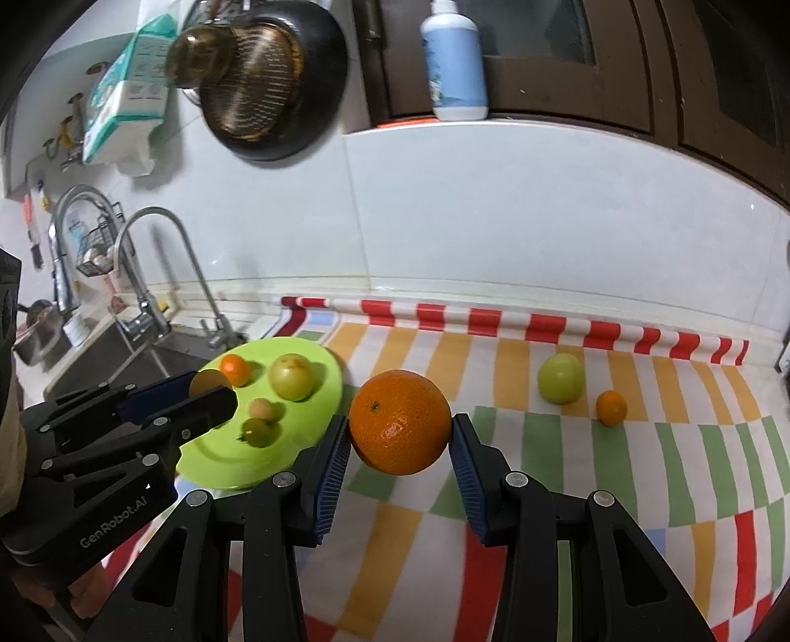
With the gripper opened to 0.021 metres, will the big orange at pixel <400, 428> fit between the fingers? No
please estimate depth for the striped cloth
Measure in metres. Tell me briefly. About 0.222 metres from the camera.
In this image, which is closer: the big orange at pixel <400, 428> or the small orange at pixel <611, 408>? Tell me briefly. Closer: the big orange
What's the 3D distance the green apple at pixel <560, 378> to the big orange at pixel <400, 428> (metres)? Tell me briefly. Close to 0.211 metres.
